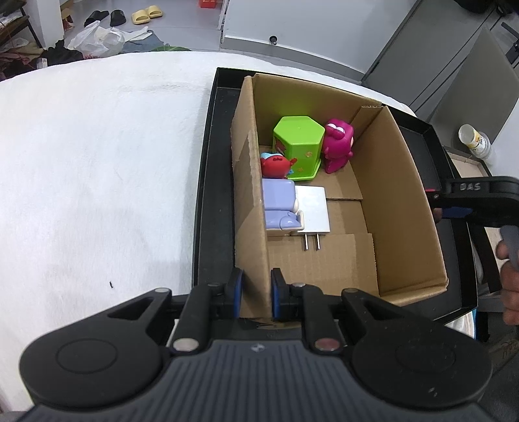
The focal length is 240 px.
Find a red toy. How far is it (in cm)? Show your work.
Pixel: (275, 165)
Opposite edges: (277, 178), (278, 153)
Span in the image = sqrt((278 - 277)^2 + (178 - 153)^2) = 25 px
True span: about 2.2 cm
Distance = focal length * true span / span in the image = 240 * 2.2 / 25 = 21.1 cm
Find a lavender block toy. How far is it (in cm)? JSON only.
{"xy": [281, 208], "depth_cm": 20.1}
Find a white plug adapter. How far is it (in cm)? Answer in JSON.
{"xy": [312, 214], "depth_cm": 22.7}
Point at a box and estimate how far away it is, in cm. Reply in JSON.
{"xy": [406, 211], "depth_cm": 20.3}
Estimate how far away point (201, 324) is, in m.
0.07
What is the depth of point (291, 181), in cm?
20.9
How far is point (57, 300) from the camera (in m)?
0.16
